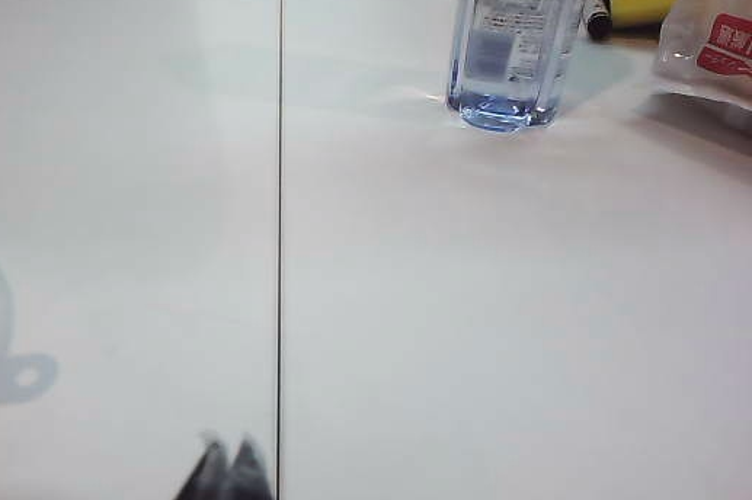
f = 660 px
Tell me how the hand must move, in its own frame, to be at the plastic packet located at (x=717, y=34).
Go 219mm right, 24mm down and 275mm forward.
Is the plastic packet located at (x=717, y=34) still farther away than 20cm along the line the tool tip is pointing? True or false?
True
